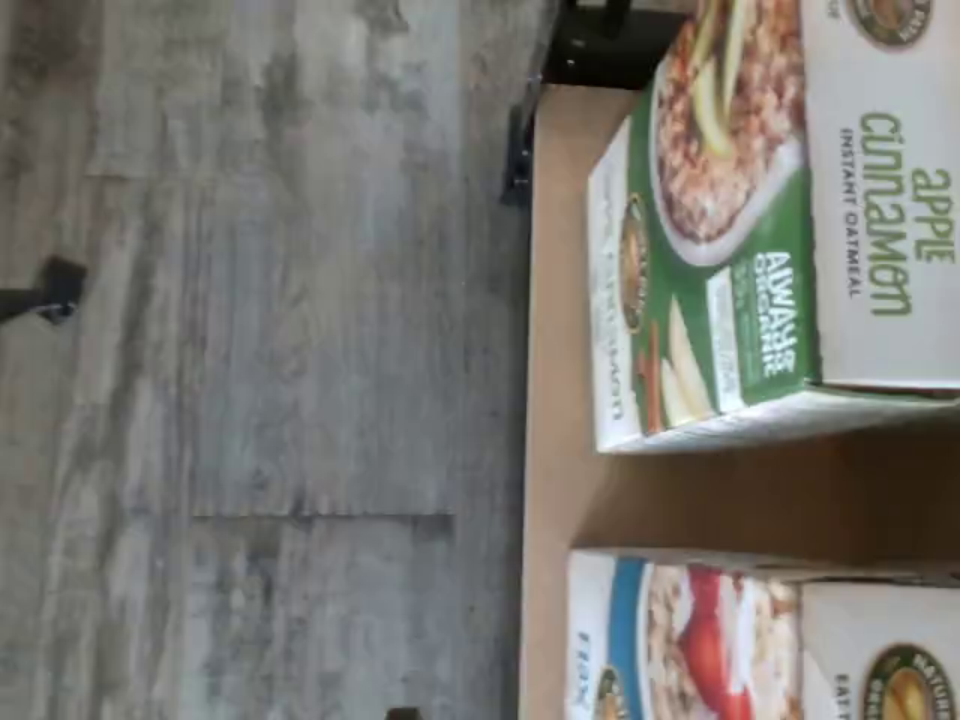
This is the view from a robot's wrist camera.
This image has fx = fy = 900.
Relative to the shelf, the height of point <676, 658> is 13.8 centimeters.
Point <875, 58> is 20.2 centimeters above the shelf.
